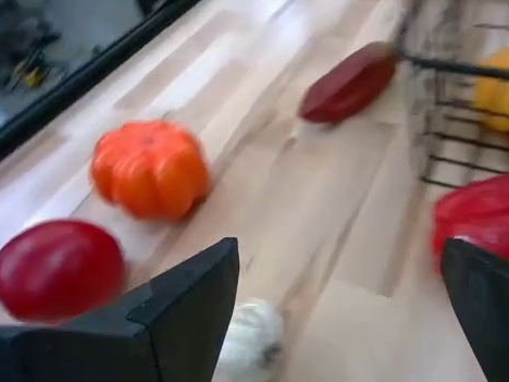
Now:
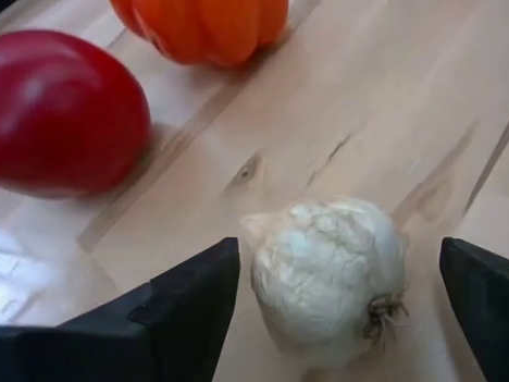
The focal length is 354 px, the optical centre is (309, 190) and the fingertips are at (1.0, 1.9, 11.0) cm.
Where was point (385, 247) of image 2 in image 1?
[270, 322]
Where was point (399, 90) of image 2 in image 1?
[282, 223]
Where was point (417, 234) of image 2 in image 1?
[296, 308]
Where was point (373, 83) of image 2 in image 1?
[267, 218]
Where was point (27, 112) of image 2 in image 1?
[51, 274]
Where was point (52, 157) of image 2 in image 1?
[65, 298]
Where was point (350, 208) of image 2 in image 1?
[252, 304]
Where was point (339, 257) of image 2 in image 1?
[246, 330]
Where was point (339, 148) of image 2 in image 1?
[250, 263]
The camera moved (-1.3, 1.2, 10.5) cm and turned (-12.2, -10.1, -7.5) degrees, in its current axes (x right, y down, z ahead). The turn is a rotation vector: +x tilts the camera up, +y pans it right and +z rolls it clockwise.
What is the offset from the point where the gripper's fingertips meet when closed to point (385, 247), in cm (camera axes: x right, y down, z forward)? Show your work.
Same point in image 1: (270, 322)
Lens distortion: small
With the camera's turn undone = (270, 322) rotated by (12.2, 10.1, 7.5) degrees = (322, 239)
Disparity in x = 322 - 385 = -63 px
Pixels from centre = 322 - 309 = 13 px
Depth = (focal length * move right - pixels from centre * move ahead) / disparity = (354 * (-1.3) - 13 * 10.5) / (-63) = (-460.2 - 136.5) / (-63) = -596.7 / (-63) = 9.5 cm
Right of the camera = (x - centre x) * depth / focal length = (385 - 309) * 9.5 / 354 = 2.0 cm
Down from the camera = (y - centre y) * depth / focal length = (247 - 190) * 9.5 / 354 = 1.5 cm
From the fingertips = (right, down, depth) - fingertips = (2.0, 1.5, 9.5) - (1.0, 1.9, 11.0) = (1.0, -0.4, -1.5) cm
Would the fingertips close on that exact spot? yes
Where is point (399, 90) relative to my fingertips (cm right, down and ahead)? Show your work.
Same point in image 1: (282, 223)
Lens distortion: small
With the camera's turn undone = (282, 223) rotated by (12.2, 10.1, 7.5) degrees = (346, 148)
Disparity in y = 148 - 90 = 58 px
Pixels from centre = 148 - 190 = -42 px
Depth = (focal length * move down - pixels from centre * move ahead) / disparity = (354 * 1.2 - (-42) * 10.5) / 58 = (424.8 - (-441)) / 58 = 865.8 / 58 = 14.9 cm
Right of the camera = (x - centre x) * depth / focal length = (399 - 309) * 14.9 / 354 = 3.8 cm
Down from the camera = (y - centre y) * depth / focal length = (90 - 190) * 14.9 / 354 = -4.2 cm
From the fingertips = (right, down, depth) - fingertips = (3.8, -4.2, 14.9) - (1.0, 1.9, 11.0) = (2.8, -6.1, 3.9) cm
Would the fingertips close on that exact spot? no
